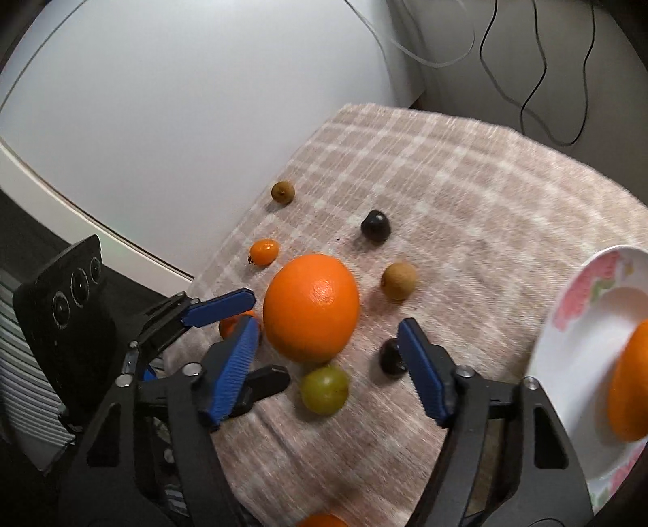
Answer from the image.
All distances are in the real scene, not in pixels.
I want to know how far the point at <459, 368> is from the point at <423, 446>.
roughly 89 millimetres
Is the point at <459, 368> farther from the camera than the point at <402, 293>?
no
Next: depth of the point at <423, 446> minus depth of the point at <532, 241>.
roughly -24 millimetres
